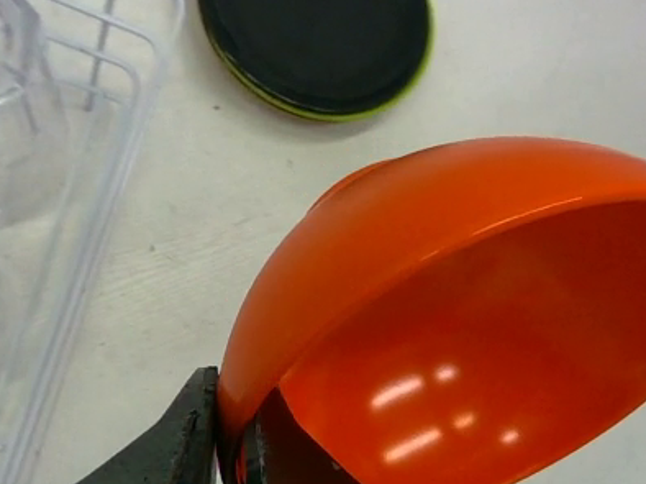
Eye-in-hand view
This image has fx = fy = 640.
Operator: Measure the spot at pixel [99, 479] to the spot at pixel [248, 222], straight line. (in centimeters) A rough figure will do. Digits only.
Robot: 30
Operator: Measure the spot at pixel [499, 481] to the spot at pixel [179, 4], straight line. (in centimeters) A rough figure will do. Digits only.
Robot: 31
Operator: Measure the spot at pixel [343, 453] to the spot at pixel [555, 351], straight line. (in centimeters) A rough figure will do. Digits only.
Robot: 6
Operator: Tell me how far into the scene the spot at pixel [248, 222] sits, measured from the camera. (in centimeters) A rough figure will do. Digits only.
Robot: 38
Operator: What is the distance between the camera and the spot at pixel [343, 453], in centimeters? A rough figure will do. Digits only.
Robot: 17
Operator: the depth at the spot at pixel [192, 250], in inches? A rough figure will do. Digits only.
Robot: 14
